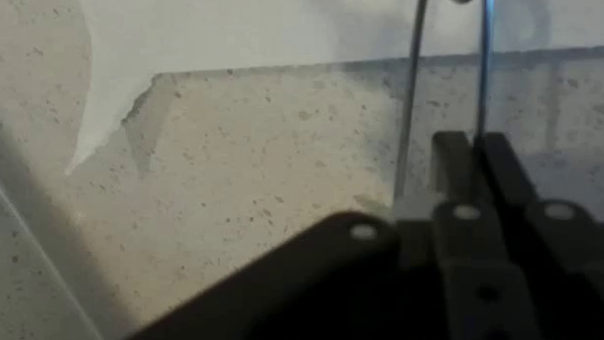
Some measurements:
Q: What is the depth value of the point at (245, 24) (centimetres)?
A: 25.0 cm
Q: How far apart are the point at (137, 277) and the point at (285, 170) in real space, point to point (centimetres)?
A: 16.2 cm
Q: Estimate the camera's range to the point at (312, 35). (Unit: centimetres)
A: 23.4 cm
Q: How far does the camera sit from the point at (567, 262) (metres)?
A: 0.111 m
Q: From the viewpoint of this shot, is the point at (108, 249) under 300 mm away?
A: no
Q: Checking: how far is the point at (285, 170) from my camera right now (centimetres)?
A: 29.2 cm
